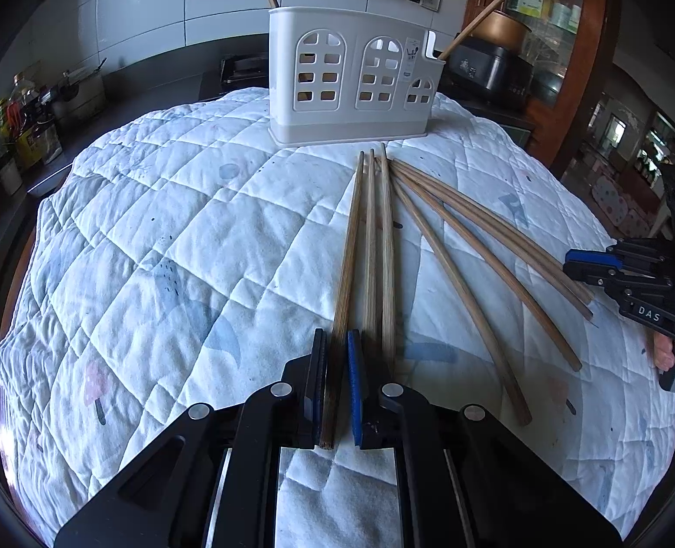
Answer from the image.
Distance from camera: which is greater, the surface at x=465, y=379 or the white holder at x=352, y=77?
the white holder at x=352, y=77
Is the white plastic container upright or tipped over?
The white plastic container is upright.
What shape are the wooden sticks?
The wooden sticks are long, thin and straight.
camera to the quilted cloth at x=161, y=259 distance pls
0.146 m
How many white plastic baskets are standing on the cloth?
There is one white plastic basket on the cloth.
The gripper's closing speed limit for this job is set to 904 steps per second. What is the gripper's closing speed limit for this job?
904 steps per second
